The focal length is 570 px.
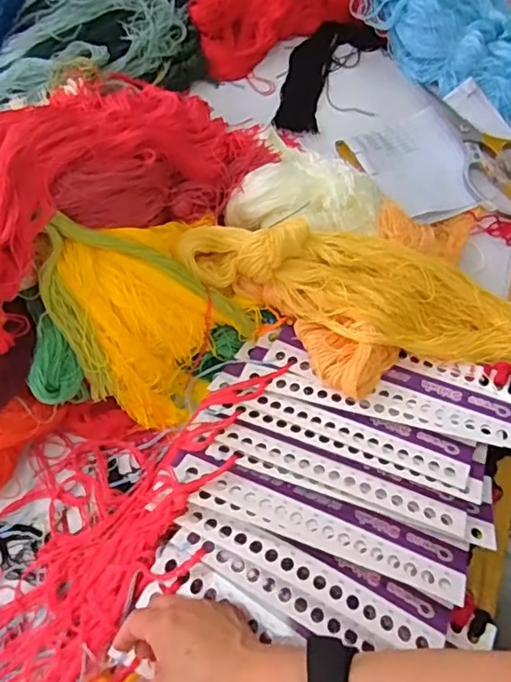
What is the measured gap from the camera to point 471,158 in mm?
670

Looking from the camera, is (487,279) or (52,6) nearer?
(487,279)

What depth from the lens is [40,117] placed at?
50.8 centimetres

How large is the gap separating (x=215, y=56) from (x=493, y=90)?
1.163 ft

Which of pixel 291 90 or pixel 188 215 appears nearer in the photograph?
pixel 188 215

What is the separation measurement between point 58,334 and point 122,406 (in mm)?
91

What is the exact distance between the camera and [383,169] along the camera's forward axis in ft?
2.12

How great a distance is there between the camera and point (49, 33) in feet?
2.30

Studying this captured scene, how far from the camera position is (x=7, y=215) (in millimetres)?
452

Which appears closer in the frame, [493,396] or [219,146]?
[493,396]

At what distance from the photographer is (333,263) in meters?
0.55

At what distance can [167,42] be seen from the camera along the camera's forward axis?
0.71 metres

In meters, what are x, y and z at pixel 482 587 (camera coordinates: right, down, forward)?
(0.209, 0.226, 0.520)

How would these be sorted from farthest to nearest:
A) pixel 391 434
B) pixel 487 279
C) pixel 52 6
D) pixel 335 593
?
pixel 52 6 → pixel 487 279 → pixel 391 434 → pixel 335 593

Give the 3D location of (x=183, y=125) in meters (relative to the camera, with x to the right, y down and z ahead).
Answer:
(-0.076, -0.229, 0.604)

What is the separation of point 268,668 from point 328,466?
164 mm

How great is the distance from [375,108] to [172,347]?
1.367 feet

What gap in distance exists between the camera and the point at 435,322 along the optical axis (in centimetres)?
57.7

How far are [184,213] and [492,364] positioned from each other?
0.34 m

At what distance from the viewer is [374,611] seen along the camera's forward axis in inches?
16.25

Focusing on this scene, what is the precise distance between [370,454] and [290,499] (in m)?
0.08

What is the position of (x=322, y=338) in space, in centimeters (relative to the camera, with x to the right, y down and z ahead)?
(6.5, -0.2, 54.6)

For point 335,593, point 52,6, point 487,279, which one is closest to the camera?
point 335,593
